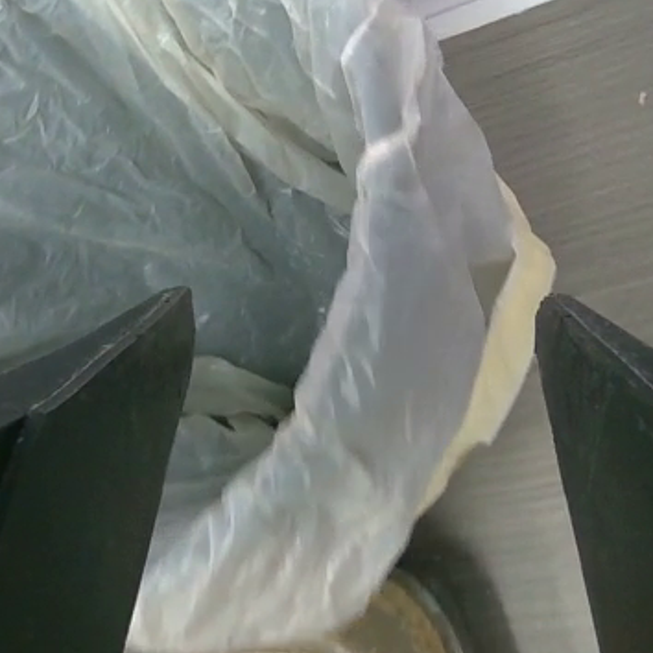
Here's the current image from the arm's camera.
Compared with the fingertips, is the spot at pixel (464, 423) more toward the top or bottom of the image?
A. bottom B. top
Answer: A
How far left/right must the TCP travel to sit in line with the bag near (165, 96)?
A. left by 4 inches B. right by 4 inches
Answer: A
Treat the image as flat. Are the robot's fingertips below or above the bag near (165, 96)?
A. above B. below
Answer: B
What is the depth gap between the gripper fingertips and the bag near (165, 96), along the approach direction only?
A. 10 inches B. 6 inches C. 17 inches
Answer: B
